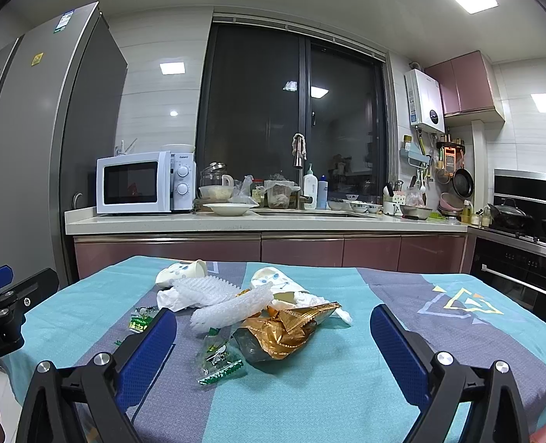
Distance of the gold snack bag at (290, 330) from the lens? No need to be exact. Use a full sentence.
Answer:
The camera sees the gold snack bag at (290, 330) at a depth of 219 millimeters.
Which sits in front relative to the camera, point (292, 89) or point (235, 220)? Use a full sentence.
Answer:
Of point (235, 220) and point (292, 89), the one nearer the lens is point (235, 220).
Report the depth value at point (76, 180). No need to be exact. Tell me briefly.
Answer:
The distance from the camera to point (76, 180) is 735 millimeters.
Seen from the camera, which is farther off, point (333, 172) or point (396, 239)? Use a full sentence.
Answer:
Depth comparison of point (333, 172) and point (396, 239): the farther is point (333, 172).
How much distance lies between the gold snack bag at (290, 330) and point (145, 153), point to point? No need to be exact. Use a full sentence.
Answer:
The vector from the gold snack bag at (290, 330) to point (145, 153) has a length of 901 millimeters.
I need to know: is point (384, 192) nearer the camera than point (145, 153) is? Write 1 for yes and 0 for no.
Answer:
0
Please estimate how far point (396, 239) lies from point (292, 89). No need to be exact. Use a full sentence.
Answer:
In the real scene, point (396, 239) and point (292, 89) are separated by 1236 millimeters, point to point.
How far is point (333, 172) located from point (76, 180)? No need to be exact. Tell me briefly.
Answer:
The distance separating point (333, 172) and point (76, 180) is roughly 1620 millimeters.
